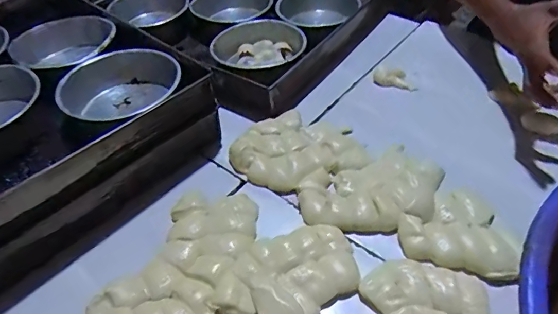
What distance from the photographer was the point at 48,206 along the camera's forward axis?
439 mm

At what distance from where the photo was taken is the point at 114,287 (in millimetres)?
433

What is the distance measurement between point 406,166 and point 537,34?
215 mm

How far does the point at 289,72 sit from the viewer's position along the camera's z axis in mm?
613

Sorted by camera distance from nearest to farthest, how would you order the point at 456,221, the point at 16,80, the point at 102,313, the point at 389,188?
the point at 102,313 → the point at 456,221 → the point at 389,188 → the point at 16,80

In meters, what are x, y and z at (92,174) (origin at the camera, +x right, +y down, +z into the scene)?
(-0.210, 0.020, 0.463)

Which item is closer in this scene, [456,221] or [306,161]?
[456,221]

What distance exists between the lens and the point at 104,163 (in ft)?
1.535

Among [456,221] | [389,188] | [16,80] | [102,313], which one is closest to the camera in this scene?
[102,313]

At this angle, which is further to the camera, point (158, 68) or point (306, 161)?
point (158, 68)

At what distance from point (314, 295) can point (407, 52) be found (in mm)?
485

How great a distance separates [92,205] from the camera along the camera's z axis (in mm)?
478

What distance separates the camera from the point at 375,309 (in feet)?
1.355

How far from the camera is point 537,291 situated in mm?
272

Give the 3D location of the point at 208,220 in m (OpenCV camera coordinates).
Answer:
(-0.084, 0.076, 0.490)

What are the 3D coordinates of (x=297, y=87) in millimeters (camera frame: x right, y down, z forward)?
(29, -111, 658)

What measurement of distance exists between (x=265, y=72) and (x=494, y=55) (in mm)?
405

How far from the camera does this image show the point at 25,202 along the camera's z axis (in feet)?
1.368

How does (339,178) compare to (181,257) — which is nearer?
(181,257)

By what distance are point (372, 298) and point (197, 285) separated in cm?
18.1

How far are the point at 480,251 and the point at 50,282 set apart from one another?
0.473 meters

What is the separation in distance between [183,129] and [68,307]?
0.809 feet

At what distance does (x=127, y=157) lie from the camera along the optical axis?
48.7cm
